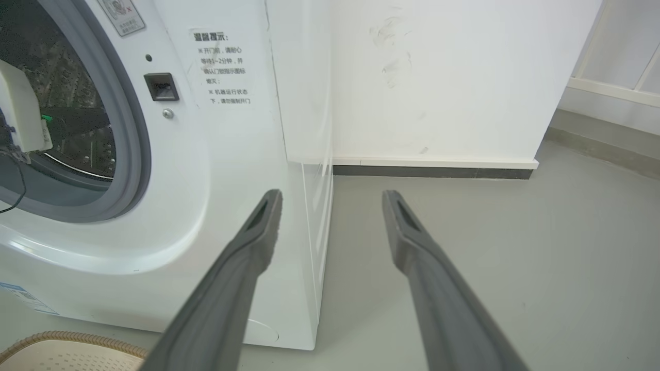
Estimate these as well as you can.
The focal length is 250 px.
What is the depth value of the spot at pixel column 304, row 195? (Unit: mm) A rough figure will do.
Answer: 304
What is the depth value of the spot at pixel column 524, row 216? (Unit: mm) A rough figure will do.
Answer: 732
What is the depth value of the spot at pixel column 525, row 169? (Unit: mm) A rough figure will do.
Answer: 834
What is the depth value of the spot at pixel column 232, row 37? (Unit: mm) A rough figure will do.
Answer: 161
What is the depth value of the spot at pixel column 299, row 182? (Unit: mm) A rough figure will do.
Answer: 270
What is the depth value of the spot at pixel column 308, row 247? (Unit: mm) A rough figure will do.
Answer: 327
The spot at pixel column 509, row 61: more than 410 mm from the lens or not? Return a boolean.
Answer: true
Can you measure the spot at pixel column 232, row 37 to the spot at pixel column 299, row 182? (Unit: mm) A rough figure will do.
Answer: 146
